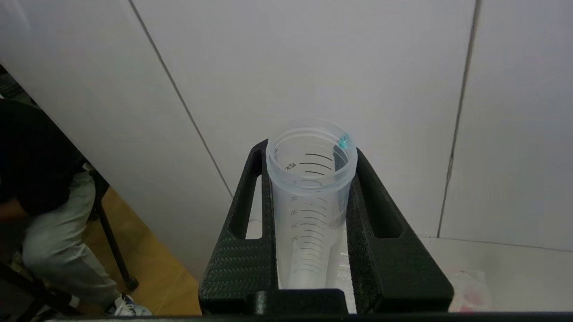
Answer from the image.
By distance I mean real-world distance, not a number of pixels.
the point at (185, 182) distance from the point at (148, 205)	25cm.
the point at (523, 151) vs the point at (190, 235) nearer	The point at (523, 151).
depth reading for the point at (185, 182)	68cm.
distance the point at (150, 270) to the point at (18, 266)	58cm.
